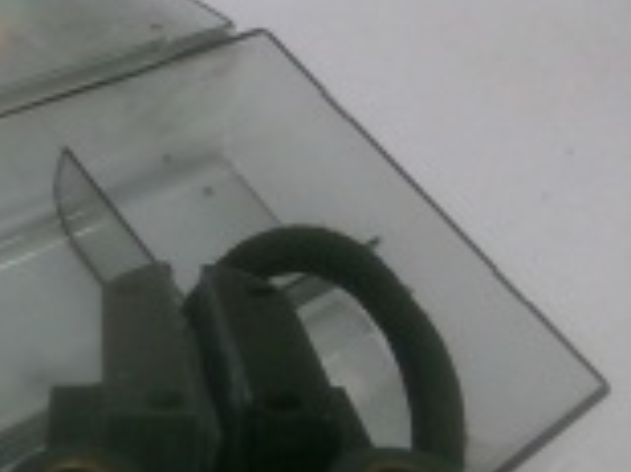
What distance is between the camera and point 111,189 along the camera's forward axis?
242mm

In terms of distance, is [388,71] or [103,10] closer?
[103,10]

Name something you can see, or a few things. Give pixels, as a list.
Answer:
- ring [380, 327]

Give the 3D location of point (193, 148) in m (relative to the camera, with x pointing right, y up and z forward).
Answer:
(-0.036, 0.026, 0.262)

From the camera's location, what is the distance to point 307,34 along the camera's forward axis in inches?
12.62

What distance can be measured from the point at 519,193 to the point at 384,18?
84 millimetres

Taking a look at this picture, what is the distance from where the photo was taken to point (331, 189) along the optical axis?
24.3 cm

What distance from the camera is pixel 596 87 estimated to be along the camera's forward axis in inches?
14.52

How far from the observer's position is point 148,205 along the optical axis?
0.245 metres

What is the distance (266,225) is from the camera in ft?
0.844

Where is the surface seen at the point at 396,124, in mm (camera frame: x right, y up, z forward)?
(25, 37, 310)

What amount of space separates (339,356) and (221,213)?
52mm

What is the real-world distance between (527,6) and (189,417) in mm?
337

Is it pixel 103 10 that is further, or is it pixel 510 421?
pixel 103 10

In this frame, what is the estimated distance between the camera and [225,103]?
0.840 feet

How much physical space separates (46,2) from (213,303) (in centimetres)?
20.9

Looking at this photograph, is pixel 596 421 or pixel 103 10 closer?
pixel 596 421

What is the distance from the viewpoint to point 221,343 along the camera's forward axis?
0.304 feet
